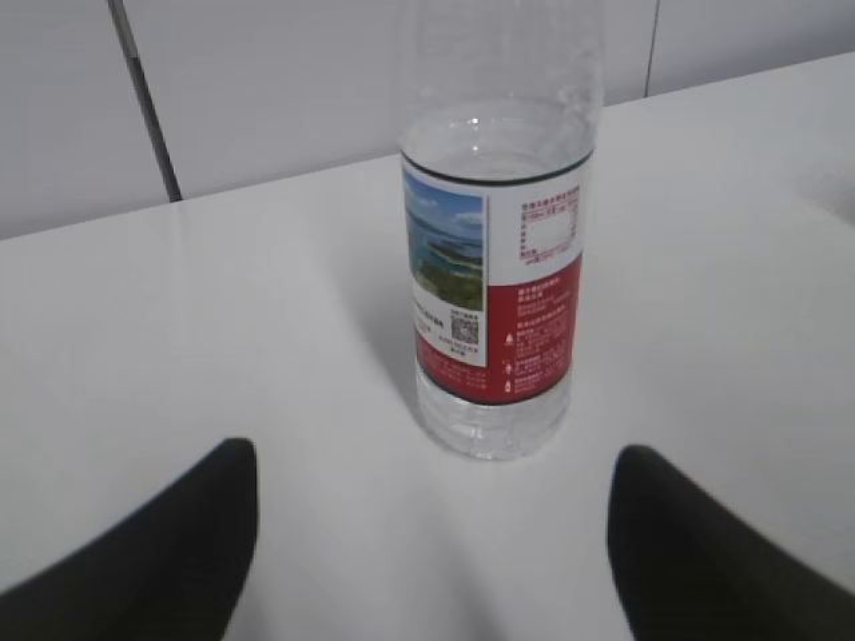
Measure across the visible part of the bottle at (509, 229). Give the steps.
Actual span ≈ 5.5 cm
Edge pixels: (408, 229), (583, 229)
Span in the image = 583 − 408 = 175 px
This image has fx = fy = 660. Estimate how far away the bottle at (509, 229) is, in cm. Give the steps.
Distance from the camera = focal length × actual span / span in the image = 660 × 5.5 / 175 = 20.7 cm
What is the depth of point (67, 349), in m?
0.32
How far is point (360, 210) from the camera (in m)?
0.42
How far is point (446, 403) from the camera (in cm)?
24.1
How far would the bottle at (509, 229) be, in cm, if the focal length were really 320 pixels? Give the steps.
Distance from the camera = focal length × actual span / span in the image = 320 × 5.5 / 175 = 10.1 cm
